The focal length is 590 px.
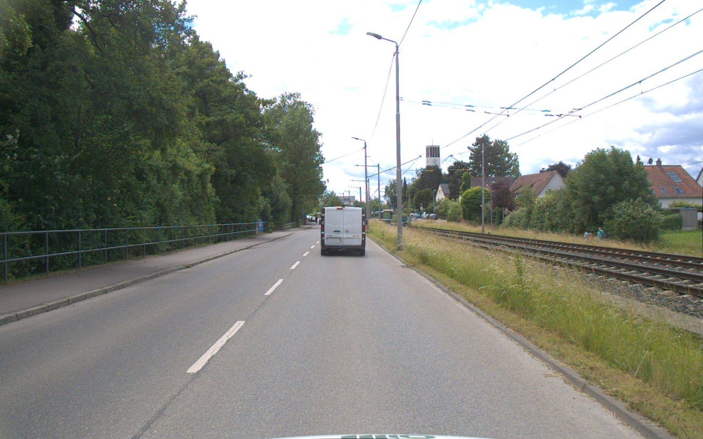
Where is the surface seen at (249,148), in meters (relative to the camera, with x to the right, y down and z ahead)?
(-9.30, -5.52, 50.98)

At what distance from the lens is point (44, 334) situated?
27.0ft

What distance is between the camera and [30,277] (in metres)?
15.2

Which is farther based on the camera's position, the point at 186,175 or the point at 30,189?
the point at 186,175

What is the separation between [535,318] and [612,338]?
2.18m

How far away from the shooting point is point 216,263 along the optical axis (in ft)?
71.8

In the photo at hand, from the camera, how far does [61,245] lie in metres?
17.5

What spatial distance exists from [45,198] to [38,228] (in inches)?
32.3

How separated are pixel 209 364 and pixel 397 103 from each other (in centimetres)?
2086

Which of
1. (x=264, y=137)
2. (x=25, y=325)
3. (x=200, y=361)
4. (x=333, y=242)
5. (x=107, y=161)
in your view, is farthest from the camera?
(x=264, y=137)

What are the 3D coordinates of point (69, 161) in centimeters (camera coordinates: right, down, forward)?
(-945, -169, 1943)

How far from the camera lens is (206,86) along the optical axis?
44154 millimetres

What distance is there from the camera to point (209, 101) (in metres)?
47.0

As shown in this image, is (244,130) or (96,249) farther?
(244,130)

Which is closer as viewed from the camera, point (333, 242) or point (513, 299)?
point (513, 299)

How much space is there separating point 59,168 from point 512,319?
12.9 metres

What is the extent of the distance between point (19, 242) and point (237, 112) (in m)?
31.2

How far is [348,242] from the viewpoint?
76.3ft

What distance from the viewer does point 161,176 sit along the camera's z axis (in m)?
25.7

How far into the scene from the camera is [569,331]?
7397 millimetres

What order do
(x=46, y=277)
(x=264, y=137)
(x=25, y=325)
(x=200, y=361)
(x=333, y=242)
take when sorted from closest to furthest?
(x=200, y=361) → (x=25, y=325) → (x=46, y=277) → (x=333, y=242) → (x=264, y=137)

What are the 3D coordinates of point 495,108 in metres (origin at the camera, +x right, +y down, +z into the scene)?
(6.10, -4.55, 26.17)

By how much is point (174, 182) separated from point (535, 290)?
72.2 feet
